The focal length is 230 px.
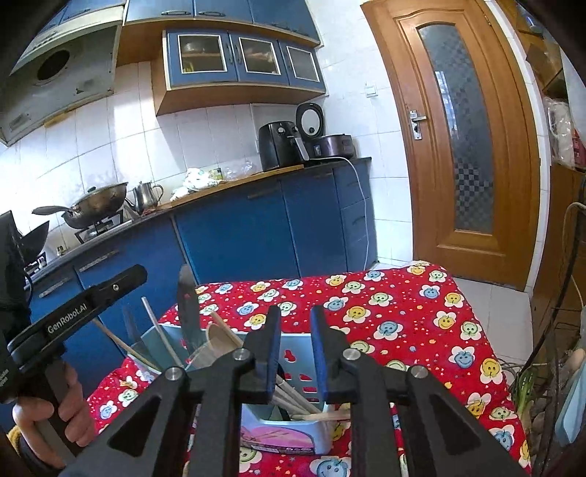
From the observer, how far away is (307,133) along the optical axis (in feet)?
4.506

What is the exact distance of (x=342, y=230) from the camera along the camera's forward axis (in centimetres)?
126.5

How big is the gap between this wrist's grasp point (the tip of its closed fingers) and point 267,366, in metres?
0.056

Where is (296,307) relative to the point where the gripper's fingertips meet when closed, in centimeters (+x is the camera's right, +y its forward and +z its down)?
(0.4, 24.6, 5.2)

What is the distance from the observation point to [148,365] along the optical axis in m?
0.151

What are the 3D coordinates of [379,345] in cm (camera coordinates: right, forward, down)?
(10.8, 25.2, 11.4)

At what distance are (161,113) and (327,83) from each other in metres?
1.130

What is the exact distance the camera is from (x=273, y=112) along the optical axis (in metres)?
1.375

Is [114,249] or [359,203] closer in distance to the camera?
[114,249]

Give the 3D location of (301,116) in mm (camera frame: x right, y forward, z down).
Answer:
(55, 1288, -911)

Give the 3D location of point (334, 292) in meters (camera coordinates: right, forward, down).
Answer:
(0.072, 0.389, 0.066)

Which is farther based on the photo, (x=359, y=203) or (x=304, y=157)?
(x=359, y=203)

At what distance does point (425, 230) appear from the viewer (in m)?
1.240

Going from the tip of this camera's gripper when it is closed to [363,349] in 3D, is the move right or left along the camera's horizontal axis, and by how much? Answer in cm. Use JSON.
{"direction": "right", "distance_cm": 8.6}

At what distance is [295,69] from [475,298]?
1.776m

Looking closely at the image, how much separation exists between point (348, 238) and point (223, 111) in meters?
1.116

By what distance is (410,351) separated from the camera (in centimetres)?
22.8

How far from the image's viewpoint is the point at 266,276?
94.6 cm

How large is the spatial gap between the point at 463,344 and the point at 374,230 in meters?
1.412

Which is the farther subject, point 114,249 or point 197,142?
point 197,142

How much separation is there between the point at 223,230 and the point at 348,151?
96.2 cm

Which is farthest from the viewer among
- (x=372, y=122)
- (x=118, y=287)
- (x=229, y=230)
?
(x=372, y=122)

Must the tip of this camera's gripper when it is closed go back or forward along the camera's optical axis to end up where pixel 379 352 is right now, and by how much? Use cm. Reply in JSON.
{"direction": "forward", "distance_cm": 11.3}

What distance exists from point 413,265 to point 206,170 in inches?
46.36

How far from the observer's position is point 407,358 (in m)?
0.221

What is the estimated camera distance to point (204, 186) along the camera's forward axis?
0.711 metres

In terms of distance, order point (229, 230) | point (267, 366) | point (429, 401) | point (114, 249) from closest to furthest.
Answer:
point (429, 401) < point (267, 366) < point (114, 249) < point (229, 230)
